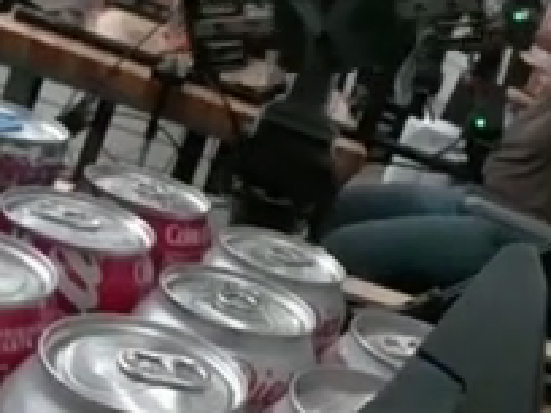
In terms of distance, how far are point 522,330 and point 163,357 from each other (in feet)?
0.59

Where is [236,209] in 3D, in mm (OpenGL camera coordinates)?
(-29, -1, -751)

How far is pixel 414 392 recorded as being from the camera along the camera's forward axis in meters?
0.08

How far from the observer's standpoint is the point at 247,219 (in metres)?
0.75

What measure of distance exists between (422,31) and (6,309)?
349 millimetres

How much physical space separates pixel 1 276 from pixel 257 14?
1.025ft

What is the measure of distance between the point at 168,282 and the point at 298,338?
47 millimetres

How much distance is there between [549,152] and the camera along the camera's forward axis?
2.06 meters

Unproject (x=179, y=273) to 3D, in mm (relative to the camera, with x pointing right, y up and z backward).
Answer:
(-32, -23, -323)

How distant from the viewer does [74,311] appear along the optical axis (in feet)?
1.02

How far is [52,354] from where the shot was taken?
241 mm

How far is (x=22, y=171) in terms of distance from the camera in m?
0.37

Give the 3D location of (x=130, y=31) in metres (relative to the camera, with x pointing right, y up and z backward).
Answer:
(-0.324, 0.410, -2.114)

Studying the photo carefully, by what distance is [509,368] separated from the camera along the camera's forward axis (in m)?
0.08

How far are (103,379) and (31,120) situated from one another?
0.20 metres

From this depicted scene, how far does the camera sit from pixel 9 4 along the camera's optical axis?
198.0cm

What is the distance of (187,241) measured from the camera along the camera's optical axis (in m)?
0.39

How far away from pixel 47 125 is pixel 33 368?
0.607ft
